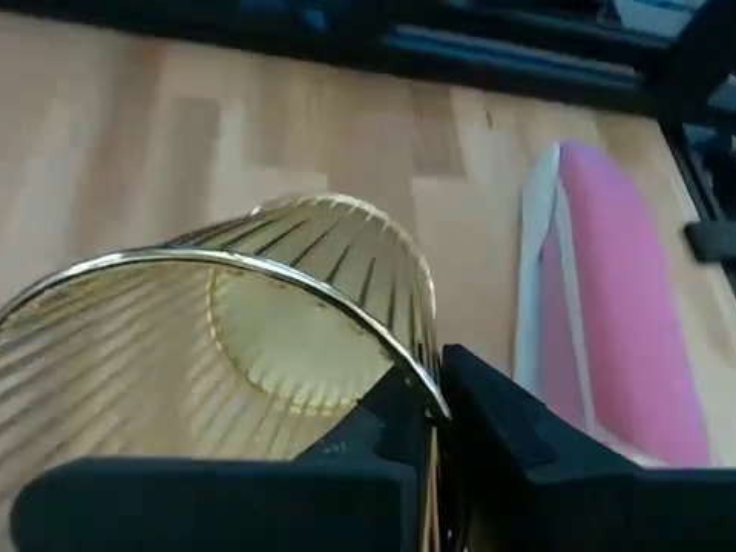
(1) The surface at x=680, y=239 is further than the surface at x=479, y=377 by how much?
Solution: 18 centimetres
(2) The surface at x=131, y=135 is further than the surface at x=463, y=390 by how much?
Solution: 15 centimetres
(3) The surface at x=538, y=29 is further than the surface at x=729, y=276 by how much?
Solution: 4 centimetres
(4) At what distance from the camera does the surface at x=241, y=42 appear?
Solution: 27 centimetres
